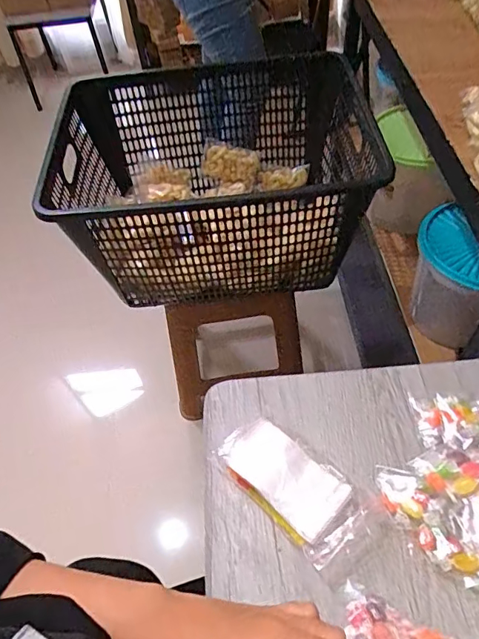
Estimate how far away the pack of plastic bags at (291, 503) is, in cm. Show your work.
Edge pixels: (239, 428), (347, 543)
Actual size ≈ 15.5 cm
Size in the image = √((347 − 239)² + (543 − 428)²) = 158 px
Focal length ≈ 470 px
Distance = focal length × actual size ÷ size in the image = 470 × 15.5 ÷ 158 = 46.1 cm
